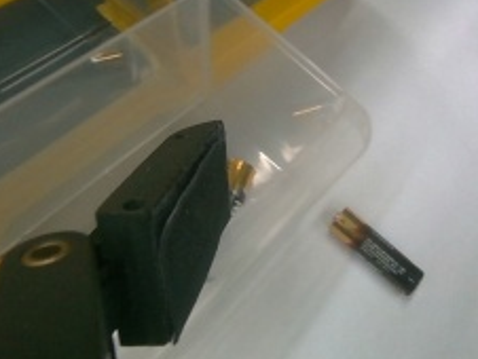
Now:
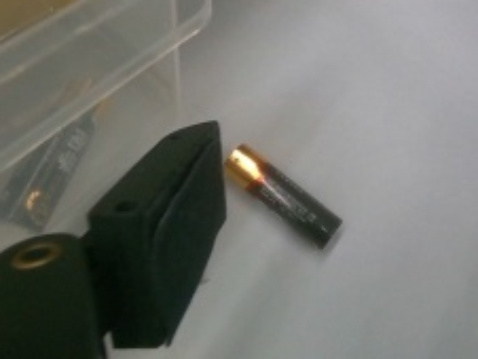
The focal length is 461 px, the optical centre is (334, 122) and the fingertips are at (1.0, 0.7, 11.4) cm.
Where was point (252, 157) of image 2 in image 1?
[354, 219]
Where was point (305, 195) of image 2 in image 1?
[395, 251]
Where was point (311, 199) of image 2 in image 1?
[400, 255]
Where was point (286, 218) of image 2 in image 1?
[381, 270]
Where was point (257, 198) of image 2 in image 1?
[359, 253]
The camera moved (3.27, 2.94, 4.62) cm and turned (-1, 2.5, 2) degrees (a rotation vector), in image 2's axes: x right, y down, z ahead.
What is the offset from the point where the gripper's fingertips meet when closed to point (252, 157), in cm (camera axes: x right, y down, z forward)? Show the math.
In image 1: (354, 219)
Lens distortion: small
With the camera's turn undone = (354, 219) rotated by (1, -2.5, -2) degrees = (337, 210)
Shift in x = 337 - 252 = 85 px
Pixels from centre = 337 - 334 = 3 px
Depth = (focal length * move right - pixels from centre * move ahead) / shift = (461 * 3.27 - 3 * 4.62) / 85 = (1507.47 - 13.86) / 85 = 1493.61 / 85 = 17.6 cm
Right of the camera = (x - centre x) * depth / focal length = (252 - 334) * 17.6 / 461 = -3.1 cm
Down from the camera = (y - centre y) * depth / focal length = (157 - 122) * 17.6 / 461 = 1.3 cm
From the fingertips = (right, down, depth) - fingertips = (-3.1, 1.3, 17.6) - (1.0, 0.7, 11.4) = (-4.1, 0.6, 6.2) cm
Would closing now pinch that exact spot? no
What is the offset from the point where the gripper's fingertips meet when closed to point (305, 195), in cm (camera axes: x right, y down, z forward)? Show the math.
In image 1: (395, 251)
Lens distortion: small
With the camera's turn undone = (395, 251) rotated by (1, -2.5, -2) degrees = (379, 240)
Shift in x = 379 - 305 = 74 px
Pixels from centre = 379 - 334 = 45 px
Depth = (focal length * move right - pixels from centre * move ahead) / shift = (461 * 3.27 - 45 * 4.62) / 74 = (1507.47 - 207.9) / 74 = 1299.57 / 74 = 17.6 cm
Right of the camera = (x - centre x) * depth / focal length = (305 - 334) * 17.6 / 461 = -1.1 cm
Down from the camera = (y - centre y) * depth / focal length = (195 - 122) * 17.6 / 461 = 2.8 cm
From the fingertips = (right, down, depth) - fingertips = (-1.1, 2.8, 17.6) - (1.0, 0.7, 11.4) = (-2.1, 2.1, 6.2) cm
Would closing now pinch that exact spot? no
